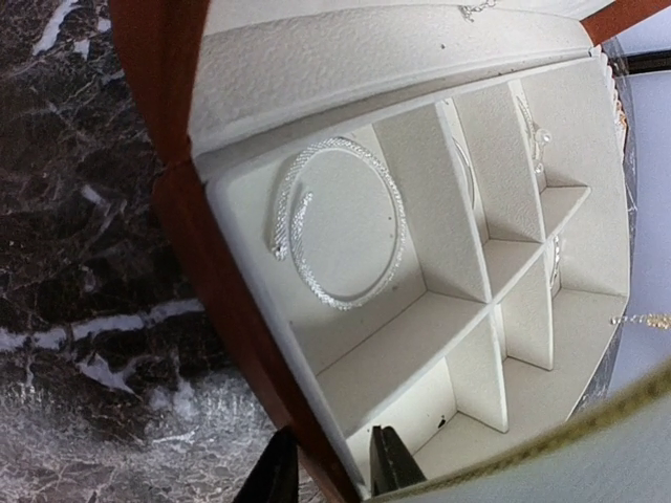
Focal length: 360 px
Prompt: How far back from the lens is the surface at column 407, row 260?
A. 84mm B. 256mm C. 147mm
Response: C. 147mm

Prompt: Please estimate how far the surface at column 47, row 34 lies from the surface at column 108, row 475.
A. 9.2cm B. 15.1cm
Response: B. 15.1cm

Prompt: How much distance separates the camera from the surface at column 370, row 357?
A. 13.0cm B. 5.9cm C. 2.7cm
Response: A. 13.0cm

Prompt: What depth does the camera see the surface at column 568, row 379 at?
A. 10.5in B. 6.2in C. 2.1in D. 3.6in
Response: B. 6.2in

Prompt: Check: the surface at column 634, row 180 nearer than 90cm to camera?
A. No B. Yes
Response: B. Yes

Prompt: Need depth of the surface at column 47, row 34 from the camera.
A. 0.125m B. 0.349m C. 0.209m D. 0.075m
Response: D. 0.075m

